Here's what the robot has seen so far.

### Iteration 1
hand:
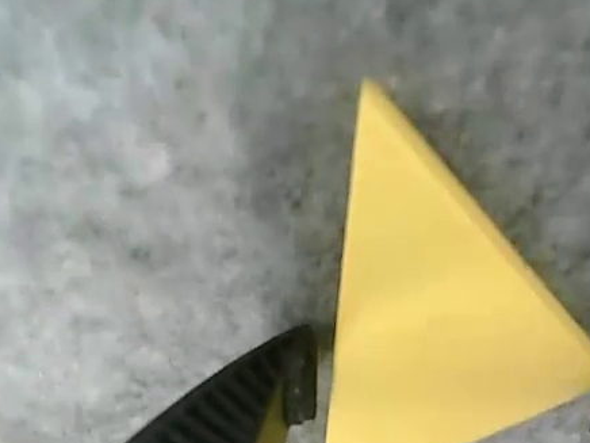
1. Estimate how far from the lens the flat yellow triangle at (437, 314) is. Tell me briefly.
Its depth is about 0.104m.

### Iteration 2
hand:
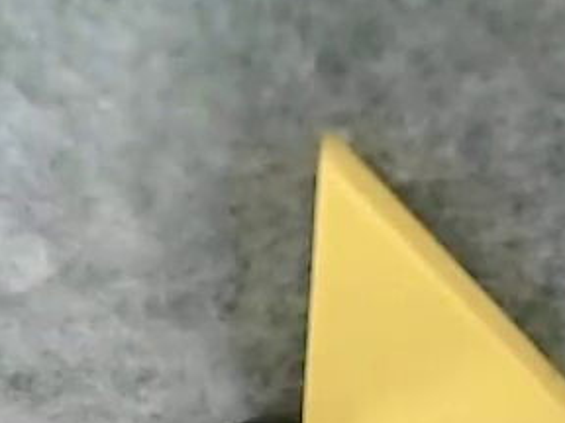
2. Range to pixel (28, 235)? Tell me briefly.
Somewhere near 0.110m.

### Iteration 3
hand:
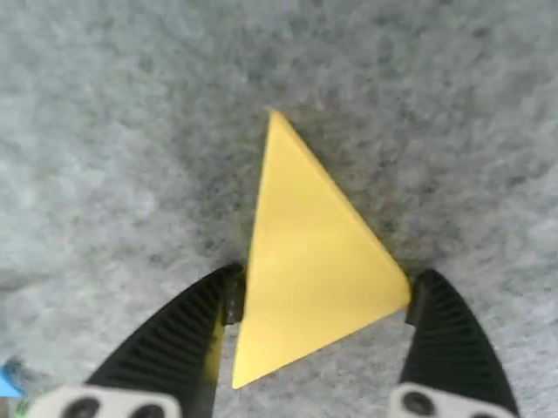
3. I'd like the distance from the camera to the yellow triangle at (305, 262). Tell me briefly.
Its depth is about 0.109m.
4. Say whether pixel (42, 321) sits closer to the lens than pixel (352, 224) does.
no
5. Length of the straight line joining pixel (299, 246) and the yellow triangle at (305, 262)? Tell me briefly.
Estimated: 0.006m.
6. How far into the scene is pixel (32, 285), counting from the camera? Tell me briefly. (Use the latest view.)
Maybe 0.122m.
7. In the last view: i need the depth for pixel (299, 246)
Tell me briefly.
The camera is 0.106m from pixel (299, 246).
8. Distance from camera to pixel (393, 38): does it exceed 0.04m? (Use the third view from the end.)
yes
